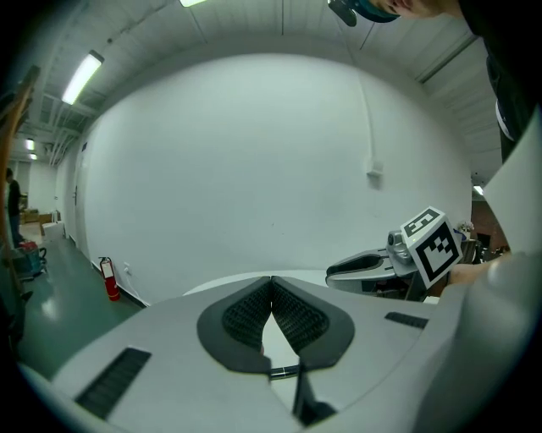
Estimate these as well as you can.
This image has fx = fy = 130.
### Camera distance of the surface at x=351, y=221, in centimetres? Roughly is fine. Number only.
63

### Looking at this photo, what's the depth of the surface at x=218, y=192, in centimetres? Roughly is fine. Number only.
65

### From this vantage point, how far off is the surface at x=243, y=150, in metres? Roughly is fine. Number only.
0.64

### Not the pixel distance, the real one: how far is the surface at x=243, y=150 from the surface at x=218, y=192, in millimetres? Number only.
263

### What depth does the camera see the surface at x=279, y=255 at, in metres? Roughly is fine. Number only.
0.66

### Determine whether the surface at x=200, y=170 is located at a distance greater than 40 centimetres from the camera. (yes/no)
yes

